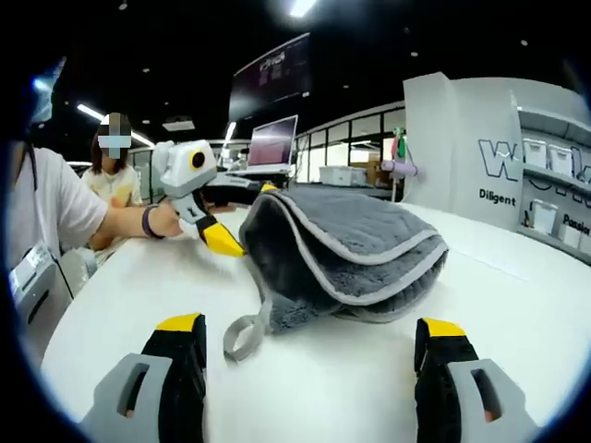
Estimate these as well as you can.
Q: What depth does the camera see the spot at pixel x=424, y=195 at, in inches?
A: The camera is 88.5 in from the spot at pixel x=424, y=195.
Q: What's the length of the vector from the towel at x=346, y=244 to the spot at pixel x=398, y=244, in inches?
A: 1.9 in
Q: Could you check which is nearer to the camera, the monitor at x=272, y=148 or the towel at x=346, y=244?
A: That's the towel.
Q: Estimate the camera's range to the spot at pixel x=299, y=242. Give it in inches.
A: The camera is 5.3 in from the spot at pixel x=299, y=242.
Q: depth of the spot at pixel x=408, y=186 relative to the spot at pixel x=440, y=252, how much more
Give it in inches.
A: 89.4 in farther.
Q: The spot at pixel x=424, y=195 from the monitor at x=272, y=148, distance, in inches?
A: Roughly 87.7 in.
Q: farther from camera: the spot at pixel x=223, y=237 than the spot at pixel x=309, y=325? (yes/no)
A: Yes
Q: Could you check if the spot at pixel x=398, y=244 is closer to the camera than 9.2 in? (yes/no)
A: Yes
